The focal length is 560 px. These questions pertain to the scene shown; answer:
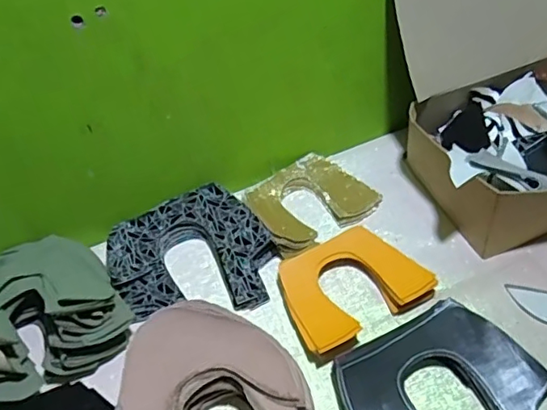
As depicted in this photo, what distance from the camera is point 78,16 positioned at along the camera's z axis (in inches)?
22.18

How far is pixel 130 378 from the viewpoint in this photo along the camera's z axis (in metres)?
0.55

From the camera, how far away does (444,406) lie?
54.3 centimetres

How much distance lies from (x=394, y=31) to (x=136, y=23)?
1.001ft

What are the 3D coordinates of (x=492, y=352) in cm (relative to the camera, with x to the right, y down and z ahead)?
(21.6, 14.6, 54.3)

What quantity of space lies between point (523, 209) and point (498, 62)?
9.01 inches

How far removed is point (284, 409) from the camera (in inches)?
20.07

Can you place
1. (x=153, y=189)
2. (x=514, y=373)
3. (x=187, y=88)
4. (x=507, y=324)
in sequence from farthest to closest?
(x=153, y=189) > (x=187, y=88) > (x=507, y=324) > (x=514, y=373)

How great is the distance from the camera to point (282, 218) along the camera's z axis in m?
0.73

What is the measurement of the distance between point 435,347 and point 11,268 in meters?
0.47

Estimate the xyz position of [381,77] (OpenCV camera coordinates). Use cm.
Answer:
(15.4, -18.2, 79.1)

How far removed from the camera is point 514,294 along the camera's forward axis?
615 millimetres

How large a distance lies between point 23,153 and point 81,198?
3.62 inches

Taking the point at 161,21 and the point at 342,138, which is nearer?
the point at 161,21

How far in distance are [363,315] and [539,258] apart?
0.22 m

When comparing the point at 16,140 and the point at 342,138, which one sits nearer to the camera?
the point at 16,140

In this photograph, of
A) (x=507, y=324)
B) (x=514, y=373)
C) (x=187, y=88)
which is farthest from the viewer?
(x=187, y=88)

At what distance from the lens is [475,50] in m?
0.71

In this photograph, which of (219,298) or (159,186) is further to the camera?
(159,186)

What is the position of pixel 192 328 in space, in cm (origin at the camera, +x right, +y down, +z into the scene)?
(-8.2, 12.5, 57.7)

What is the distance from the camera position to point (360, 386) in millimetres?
536

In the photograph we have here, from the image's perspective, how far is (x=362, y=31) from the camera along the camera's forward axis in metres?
0.76

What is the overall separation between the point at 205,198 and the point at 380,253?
0.24 meters
